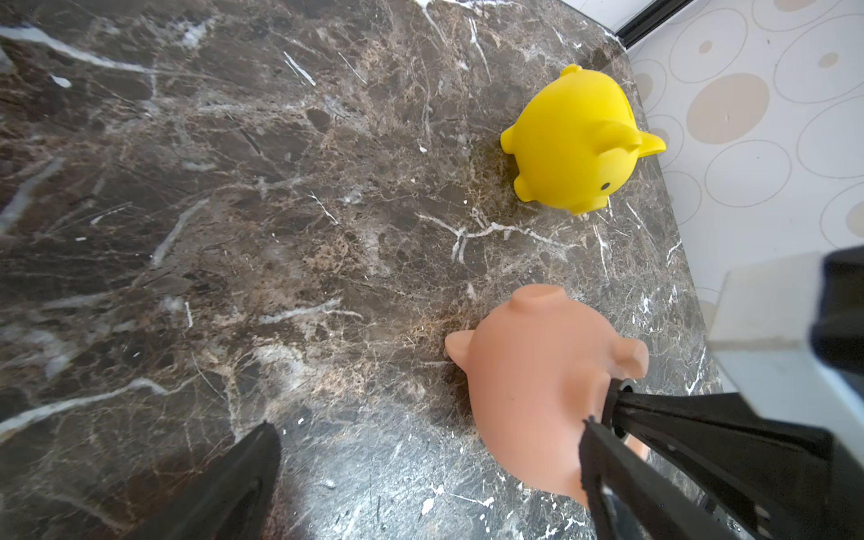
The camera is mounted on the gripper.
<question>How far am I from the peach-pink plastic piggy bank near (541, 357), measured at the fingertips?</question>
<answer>9.7 cm.</answer>
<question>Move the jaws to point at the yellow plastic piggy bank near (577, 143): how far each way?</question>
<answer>Right by 12.6 cm and up by 6.2 cm.</answer>
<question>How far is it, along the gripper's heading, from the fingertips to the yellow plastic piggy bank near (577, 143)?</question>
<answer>20.8 cm.</answer>
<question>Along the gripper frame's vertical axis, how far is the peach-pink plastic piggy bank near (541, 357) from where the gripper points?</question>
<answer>Down by 2.8 cm.</answer>
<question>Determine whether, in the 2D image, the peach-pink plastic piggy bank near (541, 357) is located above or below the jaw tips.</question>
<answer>Above.</answer>
